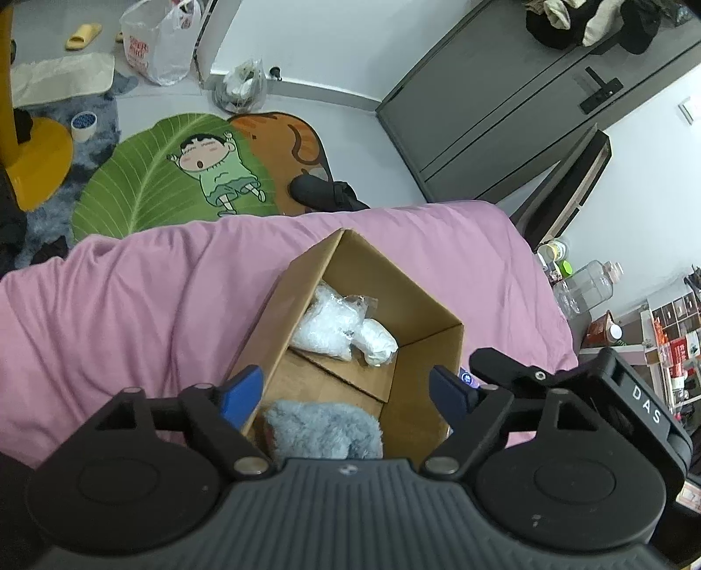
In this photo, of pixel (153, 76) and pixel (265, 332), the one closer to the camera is pixel (265, 332).
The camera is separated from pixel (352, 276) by 288 mm.
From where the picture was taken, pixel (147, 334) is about 222 mm away.
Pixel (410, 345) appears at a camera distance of 340 mm.
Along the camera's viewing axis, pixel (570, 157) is 612 mm out.
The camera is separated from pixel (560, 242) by 868 mm.
